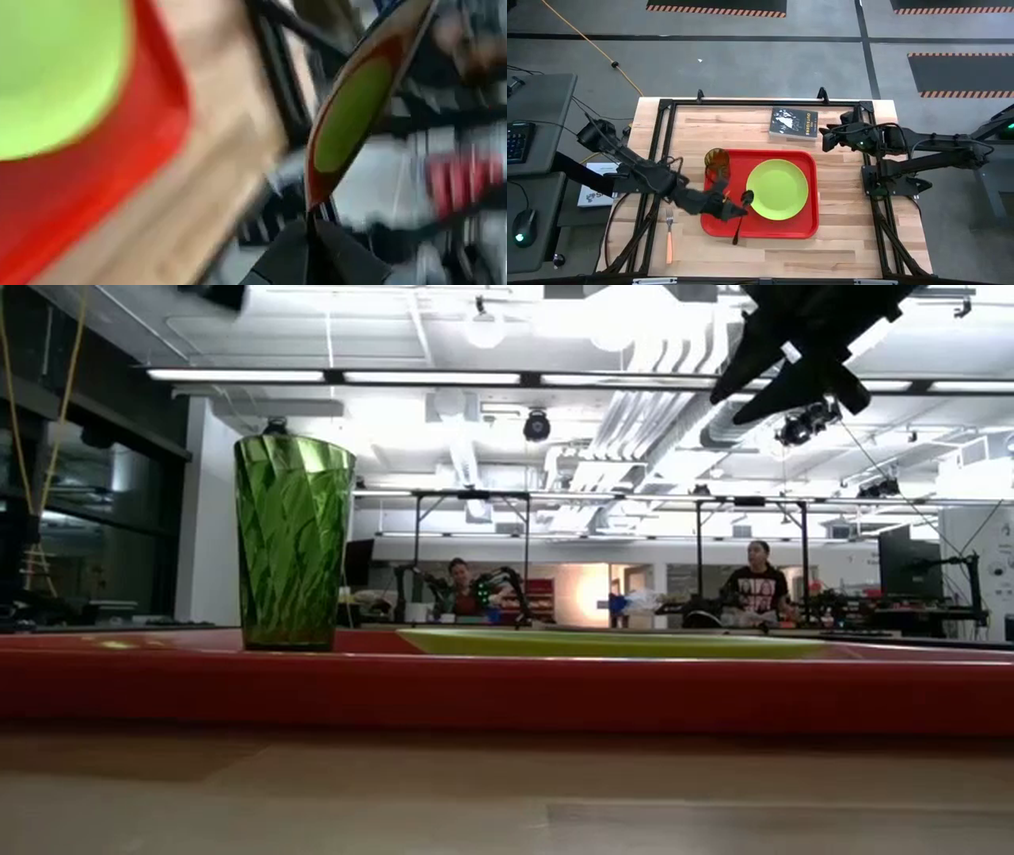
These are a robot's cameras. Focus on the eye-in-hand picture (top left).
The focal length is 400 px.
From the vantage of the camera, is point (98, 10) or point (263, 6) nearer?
point (98, 10)

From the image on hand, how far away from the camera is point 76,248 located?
0.311 metres

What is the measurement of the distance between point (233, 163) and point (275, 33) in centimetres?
23.3

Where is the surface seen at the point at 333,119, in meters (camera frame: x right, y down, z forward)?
(0.020, -0.006, 0.098)

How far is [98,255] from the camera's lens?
32.8 cm

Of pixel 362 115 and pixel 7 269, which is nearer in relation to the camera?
pixel 362 115

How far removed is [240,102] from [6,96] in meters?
0.330

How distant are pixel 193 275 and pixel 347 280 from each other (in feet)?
1.264

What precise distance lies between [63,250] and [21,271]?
31mm

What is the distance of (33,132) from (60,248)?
0.082 meters

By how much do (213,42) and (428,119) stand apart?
32.2cm

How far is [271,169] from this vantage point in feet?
2.027

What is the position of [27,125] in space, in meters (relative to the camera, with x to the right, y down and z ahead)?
(-0.148, -0.010, 0.268)

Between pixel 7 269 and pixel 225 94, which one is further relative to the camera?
pixel 225 94

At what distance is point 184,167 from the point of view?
438mm

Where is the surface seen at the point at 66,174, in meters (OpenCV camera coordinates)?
(-0.144, 0.025, 0.312)

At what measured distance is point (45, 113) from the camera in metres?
0.283

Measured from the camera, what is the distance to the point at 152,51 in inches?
16.28

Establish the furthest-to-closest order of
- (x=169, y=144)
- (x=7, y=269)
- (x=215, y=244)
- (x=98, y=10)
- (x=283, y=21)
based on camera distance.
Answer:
(x=283, y=21) > (x=215, y=244) > (x=169, y=144) > (x=98, y=10) > (x=7, y=269)

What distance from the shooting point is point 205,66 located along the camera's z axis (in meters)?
0.500

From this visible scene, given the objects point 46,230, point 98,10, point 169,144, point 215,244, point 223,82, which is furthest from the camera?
point 223,82

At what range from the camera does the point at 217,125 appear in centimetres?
50.7

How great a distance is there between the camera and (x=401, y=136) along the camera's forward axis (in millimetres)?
589
